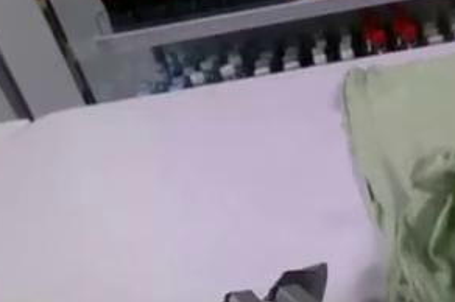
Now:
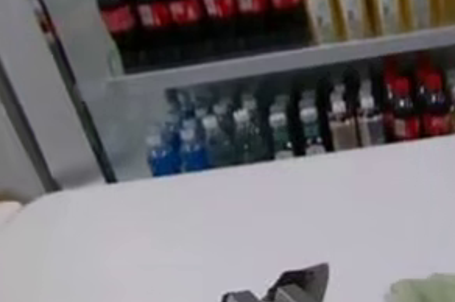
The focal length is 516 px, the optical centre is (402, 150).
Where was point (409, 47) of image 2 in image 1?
[384, 0]
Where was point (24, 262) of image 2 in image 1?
[40, 159]
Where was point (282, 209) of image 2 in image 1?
[259, 111]
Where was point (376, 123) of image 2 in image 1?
hidden
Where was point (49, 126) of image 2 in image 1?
[41, 94]
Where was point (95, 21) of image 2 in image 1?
out of view
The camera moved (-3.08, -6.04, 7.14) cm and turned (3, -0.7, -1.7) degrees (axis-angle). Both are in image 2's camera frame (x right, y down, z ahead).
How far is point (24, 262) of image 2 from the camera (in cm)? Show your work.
Match in image 1: (40, 159)
Lens distortion: too large to triangulate
Depth ≈ 37.7 cm
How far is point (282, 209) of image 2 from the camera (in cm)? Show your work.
Match in image 1: (259, 111)
Lens distortion: small
With the camera's turn undone = (259, 111) rotated by (-3, 0.7, 1.7) degrees = (267, 134)
Shift in y = 134 - 209 = -75 px
Pixels from centre = 134 - 150 = -16 px
Depth = (focal length × move down - pixels from centre × move ahead) / shift = (516 × (-6.04) - (-16) × 7.14) / (-75) = (-3116.64 - (-114.24)) / (-75) = -3002.4 / (-75) = 40.0 cm
